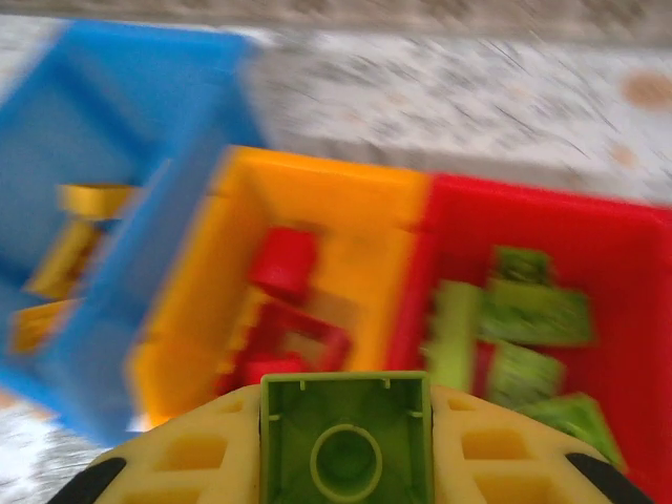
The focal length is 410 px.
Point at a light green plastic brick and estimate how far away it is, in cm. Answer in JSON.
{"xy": [345, 420], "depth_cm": 7.9}
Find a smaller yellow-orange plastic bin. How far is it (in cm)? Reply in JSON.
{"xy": [362, 210], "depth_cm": 25.9}
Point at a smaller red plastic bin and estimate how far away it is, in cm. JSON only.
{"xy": [630, 273], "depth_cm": 20.8}
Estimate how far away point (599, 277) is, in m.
0.24
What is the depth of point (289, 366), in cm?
23.3
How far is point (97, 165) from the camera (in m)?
0.32
